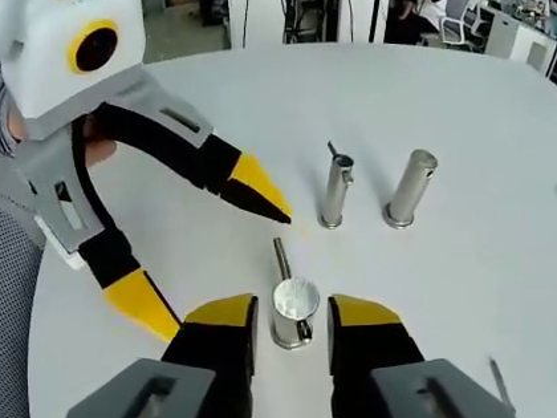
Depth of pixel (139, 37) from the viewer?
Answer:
10.6 cm
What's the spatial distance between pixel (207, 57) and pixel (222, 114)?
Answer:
20.2 cm
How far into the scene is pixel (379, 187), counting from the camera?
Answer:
23.8 cm
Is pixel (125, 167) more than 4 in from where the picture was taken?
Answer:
Yep
